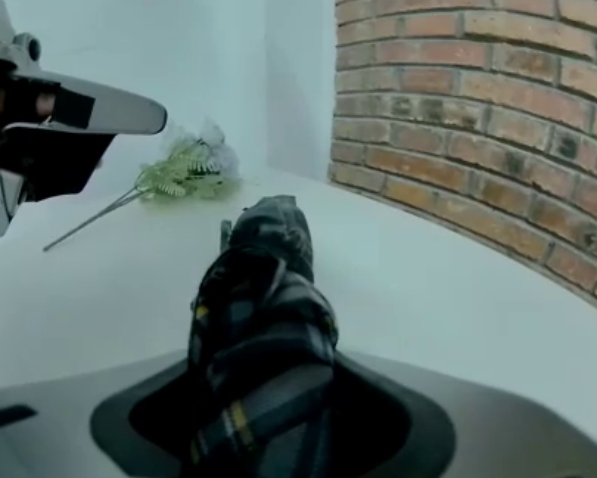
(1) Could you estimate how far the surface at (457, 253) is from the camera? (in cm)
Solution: 22 cm.
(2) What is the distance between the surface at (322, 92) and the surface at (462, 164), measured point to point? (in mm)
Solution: 367 mm.
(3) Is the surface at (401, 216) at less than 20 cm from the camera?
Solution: Nope.
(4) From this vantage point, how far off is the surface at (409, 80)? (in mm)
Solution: 388 mm.
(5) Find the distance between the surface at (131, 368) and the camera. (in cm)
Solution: 9 cm.
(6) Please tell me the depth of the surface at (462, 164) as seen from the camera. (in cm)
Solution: 38 cm.
